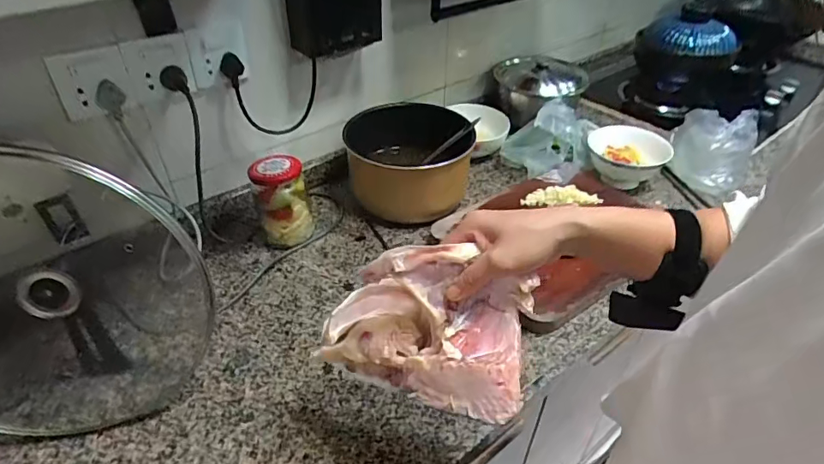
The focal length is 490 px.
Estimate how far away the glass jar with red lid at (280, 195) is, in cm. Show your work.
Opposite edges: (271, 155), (294, 246)
Actual size ≈ 15.9 cm
Size in the image = √((294 − 271)² + (246 − 155)²) = 94 px
Distance = focal length × actual size / size in the image = 490 × 15.9 / 94 = 82.9 cm
